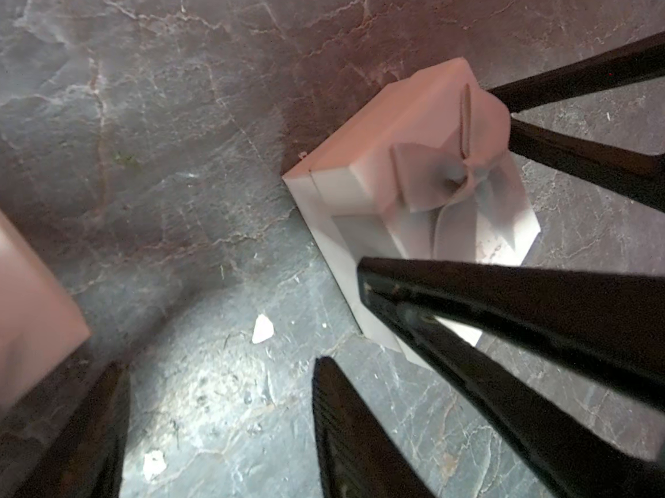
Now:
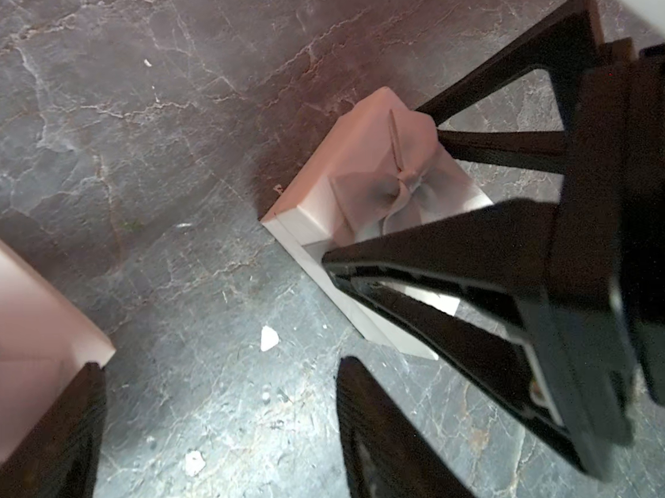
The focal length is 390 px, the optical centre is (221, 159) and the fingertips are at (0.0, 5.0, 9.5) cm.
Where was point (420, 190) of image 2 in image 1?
[481, 186]
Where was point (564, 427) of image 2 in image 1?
out of view
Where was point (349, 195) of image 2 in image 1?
[410, 168]
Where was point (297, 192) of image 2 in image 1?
[339, 155]
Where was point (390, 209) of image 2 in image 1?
[450, 198]
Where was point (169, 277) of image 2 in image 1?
[161, 236]
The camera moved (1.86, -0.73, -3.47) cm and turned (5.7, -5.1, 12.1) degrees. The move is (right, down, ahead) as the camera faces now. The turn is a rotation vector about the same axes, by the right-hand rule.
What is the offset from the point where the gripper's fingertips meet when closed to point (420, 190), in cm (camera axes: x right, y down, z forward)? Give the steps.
Match in image 1: (481, 186)
Lens distortion: small
With the camera's turn undone = (481, 186) rotated by (-5.7, 5.1, -12.1) degrees = (540, 165)
Shift in x = 540 − 420 = 120 px
Pixels from centre = 540 − 221 = 319 px
Depth = (focal length × move right − pixels from centre × move ahead) ÷ shift = (390 × 1.86 − 319 × (-3.47)) ÷ 120 = (725.4 − (-1106.93)) ÷ 120 = 1832.33 ÷ 120 = 15.3 cm
Right of the camera = (x − centre x) × depth ÷ focal length = (420 − 221) × 15.3 ÷ 390 = 7.8 cm
Down from the camera = (y − centre y) × depth ÷ focal length = (190 − 159) × 15.3 ÷ 390 = 1.2 cm
Offset = (right, down, depth) − fingertips = (7.8, 1.2, 15.3) − (0.0, 5.0, 9.5) = (7.8, -3.8, 5.8) cm
Between the fingers? no
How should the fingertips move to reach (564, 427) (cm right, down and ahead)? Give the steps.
Match in image 1: out of view, so can't triangulate
Estimated depth ≈ 8.8 cm
Right of the camera ≈ 7.8 cm
Down from the camera ≈ 5.7 cm
Offset = (right, down, depth) − fingertips = (7.8, 5.7, 8.8) − (0.0, 5.0, 9.5) = (7.8, 0.7, -0.7) cm
Between the fingers? no
